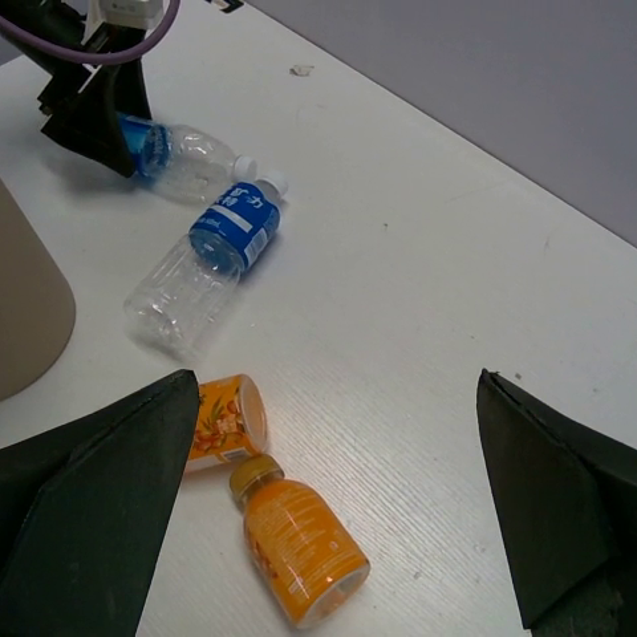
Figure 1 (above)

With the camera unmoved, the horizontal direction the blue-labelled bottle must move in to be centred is right.
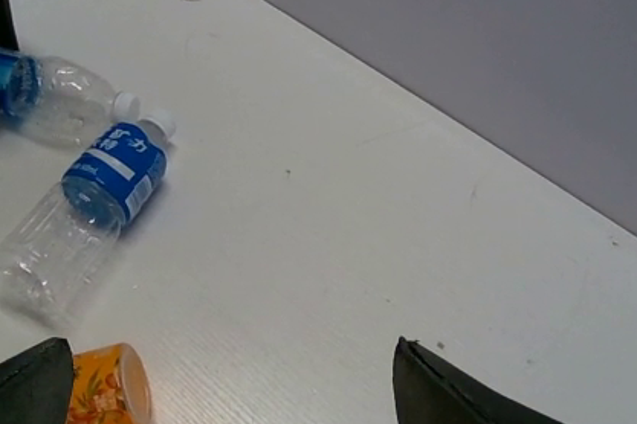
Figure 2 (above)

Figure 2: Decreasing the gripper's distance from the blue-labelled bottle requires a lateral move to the left.
